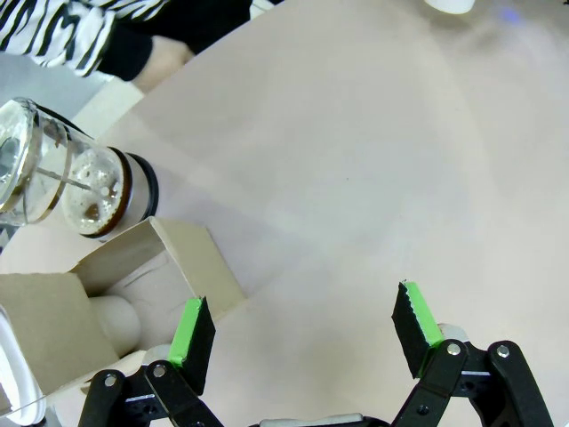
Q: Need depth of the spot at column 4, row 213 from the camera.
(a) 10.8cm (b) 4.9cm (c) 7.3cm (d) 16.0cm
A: d
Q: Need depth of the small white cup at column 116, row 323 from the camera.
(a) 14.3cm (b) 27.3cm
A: b
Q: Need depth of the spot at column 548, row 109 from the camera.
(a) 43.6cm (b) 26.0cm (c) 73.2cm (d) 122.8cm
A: b
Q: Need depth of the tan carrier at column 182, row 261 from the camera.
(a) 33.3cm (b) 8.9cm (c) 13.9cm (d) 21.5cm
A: d
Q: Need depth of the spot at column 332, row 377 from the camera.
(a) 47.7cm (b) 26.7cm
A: b
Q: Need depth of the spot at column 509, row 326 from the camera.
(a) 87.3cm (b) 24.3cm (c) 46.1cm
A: b
